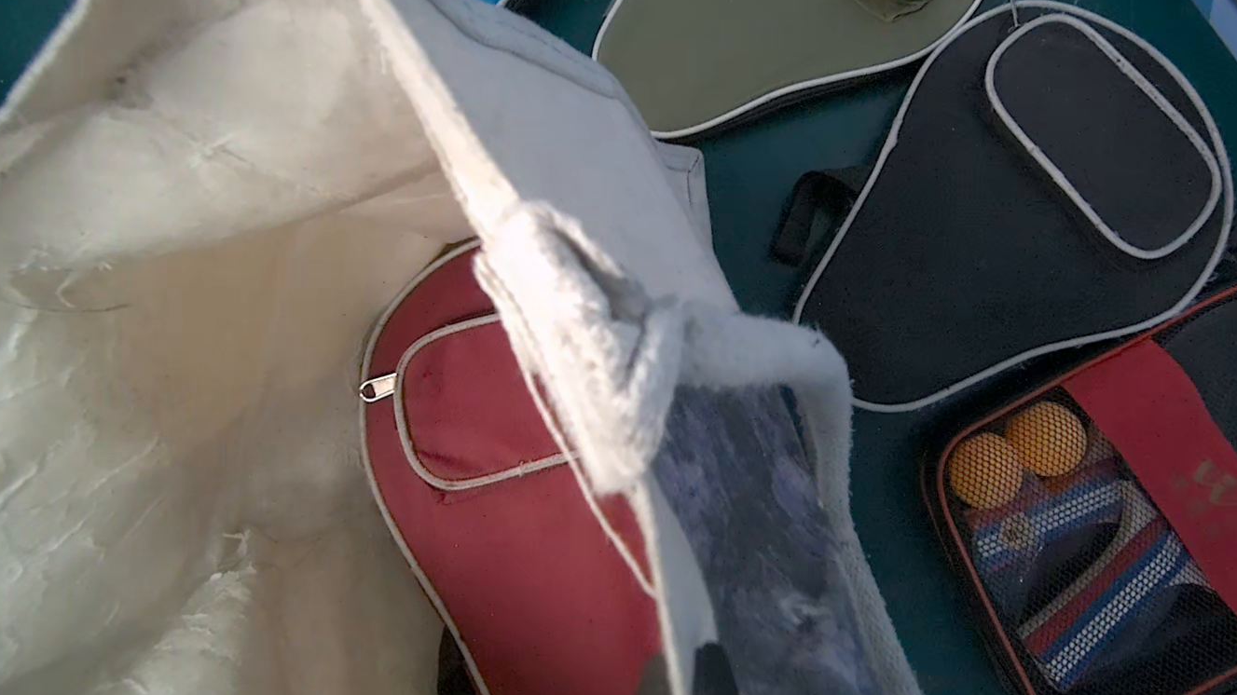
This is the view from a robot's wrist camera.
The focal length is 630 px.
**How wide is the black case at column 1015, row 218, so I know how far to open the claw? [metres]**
0.245 metres

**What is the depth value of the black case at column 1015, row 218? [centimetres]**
35.9 centimetres

